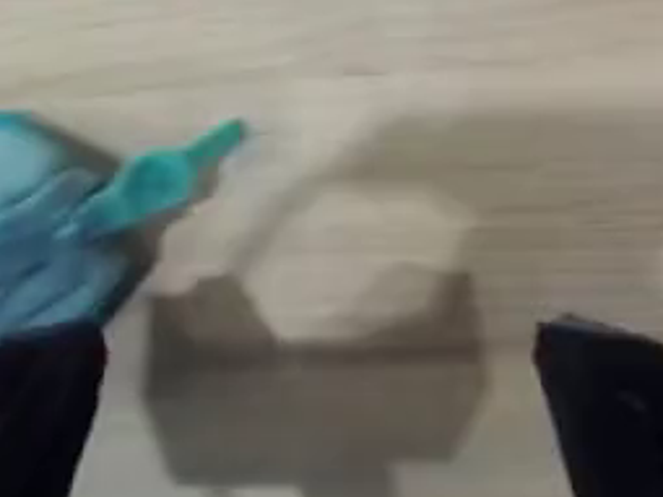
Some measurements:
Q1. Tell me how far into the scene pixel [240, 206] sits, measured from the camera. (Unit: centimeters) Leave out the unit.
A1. 29.9

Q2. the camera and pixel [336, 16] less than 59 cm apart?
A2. Yes

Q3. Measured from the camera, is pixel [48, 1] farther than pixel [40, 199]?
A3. Yes

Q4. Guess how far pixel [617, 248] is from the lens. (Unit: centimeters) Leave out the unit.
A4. 29.0

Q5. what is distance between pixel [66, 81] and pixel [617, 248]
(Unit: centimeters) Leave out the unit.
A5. 17.9

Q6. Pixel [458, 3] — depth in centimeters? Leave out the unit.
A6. 29.1

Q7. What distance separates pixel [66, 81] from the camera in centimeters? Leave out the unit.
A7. 30.2

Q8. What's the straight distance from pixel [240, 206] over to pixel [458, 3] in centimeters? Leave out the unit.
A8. 9.1

